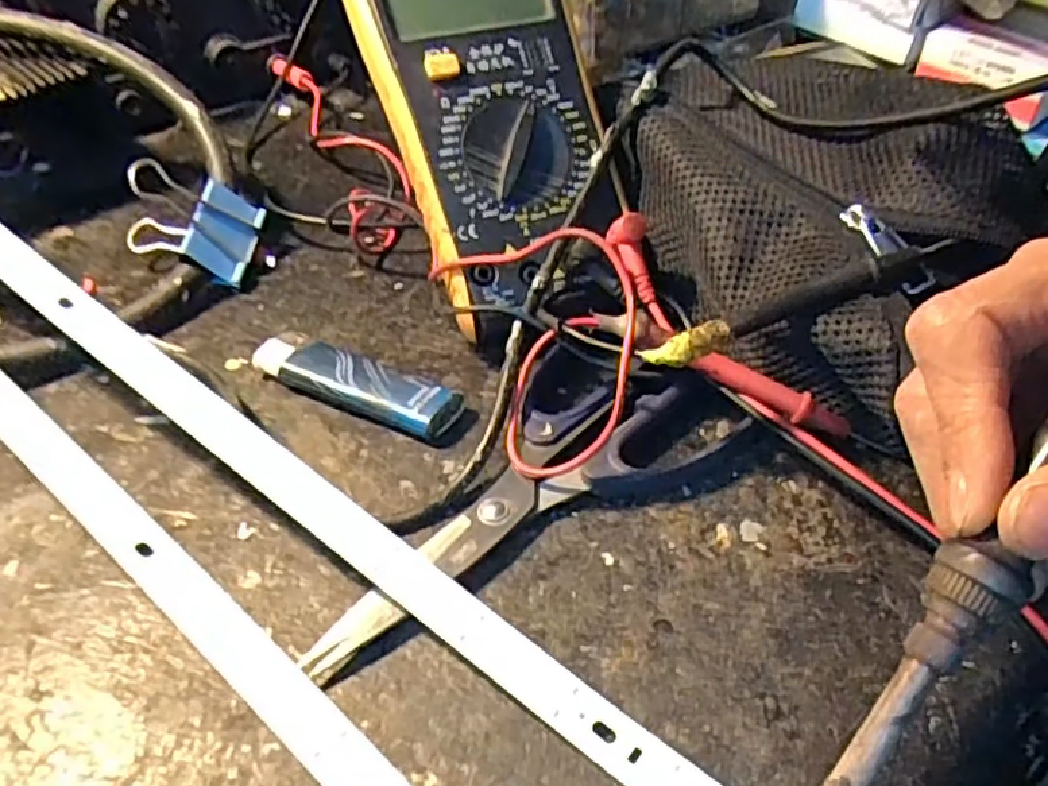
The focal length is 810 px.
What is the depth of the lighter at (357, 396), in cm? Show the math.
Edge pixels: (260, 345), (458, 423)
Real size ≈ 8.0 cm
Size in pixels = sqrt((458 - 260)^2 + (423 - 345)^2) = 213 px
Distance from the camera = focal length * real size / size in pixels = 810 * 8.0 / 213 = 30.4 cm
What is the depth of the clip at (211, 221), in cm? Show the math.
Edge pixels: (127, 177), (265, 228)
Real size ≈ 6.5 cm
Size in pixels = sqrt((265 - 127)^2 + (228 - 177)^2) = 147 px
Distance from the camera = focal length * real size / size in pixels = 810 * 6.5 / 147 = 35.8 cm
